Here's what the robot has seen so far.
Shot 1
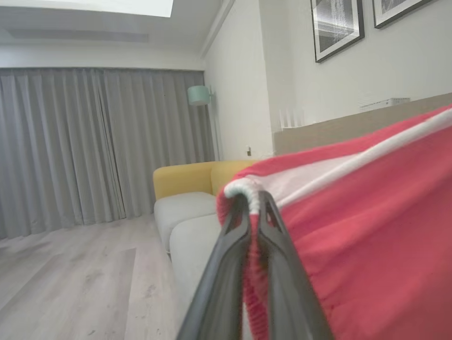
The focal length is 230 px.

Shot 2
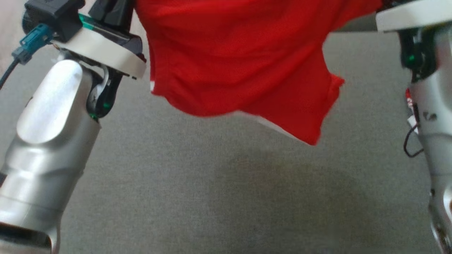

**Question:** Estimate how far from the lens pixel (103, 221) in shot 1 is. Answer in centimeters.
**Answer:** 331

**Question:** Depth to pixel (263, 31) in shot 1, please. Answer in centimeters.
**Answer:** 191

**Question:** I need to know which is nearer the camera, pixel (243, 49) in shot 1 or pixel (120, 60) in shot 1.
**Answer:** pixel (243, 49) in shot 1

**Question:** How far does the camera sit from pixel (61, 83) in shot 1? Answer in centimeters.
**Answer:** 320

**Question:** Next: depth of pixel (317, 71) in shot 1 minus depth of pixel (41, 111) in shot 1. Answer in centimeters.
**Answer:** -136

